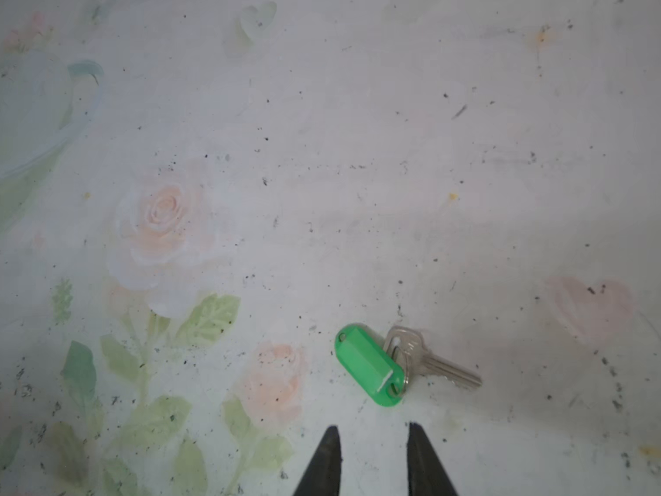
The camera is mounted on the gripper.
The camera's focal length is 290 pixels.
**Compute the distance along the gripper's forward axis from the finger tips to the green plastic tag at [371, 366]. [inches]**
It's 2.3 in.

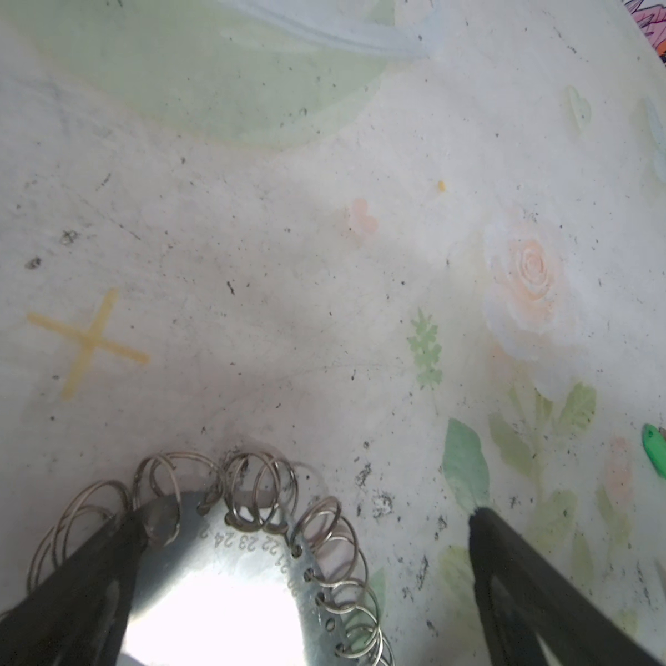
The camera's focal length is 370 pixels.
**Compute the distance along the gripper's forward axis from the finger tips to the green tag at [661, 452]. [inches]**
It's 5.9 in.

